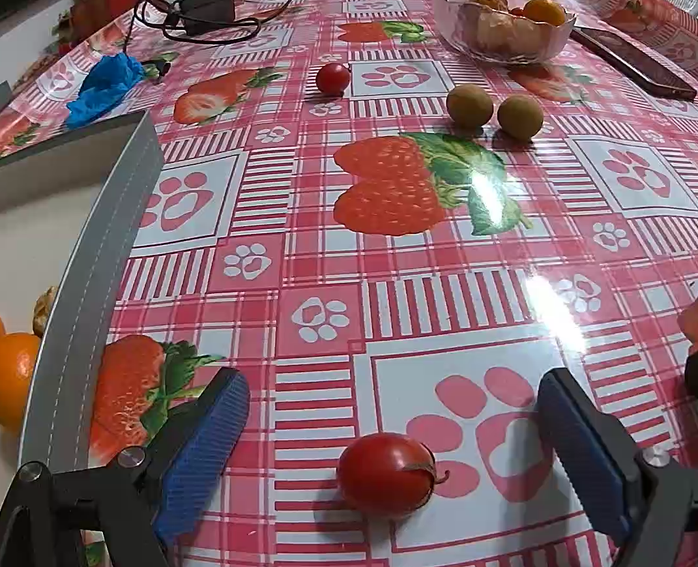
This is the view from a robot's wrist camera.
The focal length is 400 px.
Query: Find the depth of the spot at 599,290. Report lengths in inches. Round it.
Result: 5 inches.
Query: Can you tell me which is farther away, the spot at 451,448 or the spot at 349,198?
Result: The spot at 349,198.
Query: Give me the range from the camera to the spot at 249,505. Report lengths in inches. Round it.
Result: 4 inches.
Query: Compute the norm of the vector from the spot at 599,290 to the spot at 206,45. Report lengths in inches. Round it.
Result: 16 inches.
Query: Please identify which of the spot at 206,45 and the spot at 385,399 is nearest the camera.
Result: The spot at 385,399.
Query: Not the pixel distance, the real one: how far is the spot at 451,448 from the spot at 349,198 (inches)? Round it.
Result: 4 inches.
